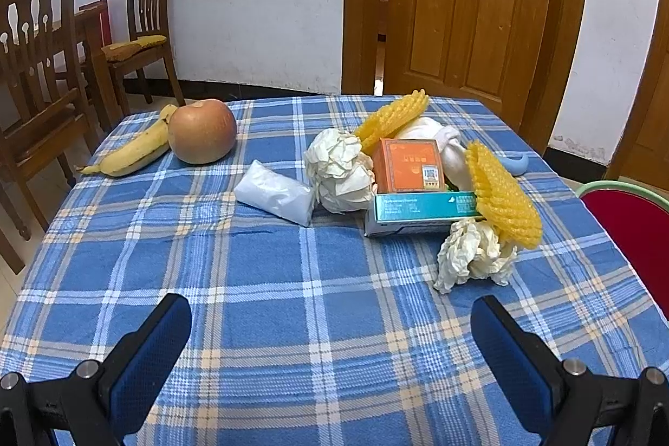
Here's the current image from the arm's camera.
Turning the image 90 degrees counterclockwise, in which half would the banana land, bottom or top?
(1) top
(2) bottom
(2) bottom
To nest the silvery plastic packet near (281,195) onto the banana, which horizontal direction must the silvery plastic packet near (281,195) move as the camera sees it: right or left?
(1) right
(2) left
(2) left
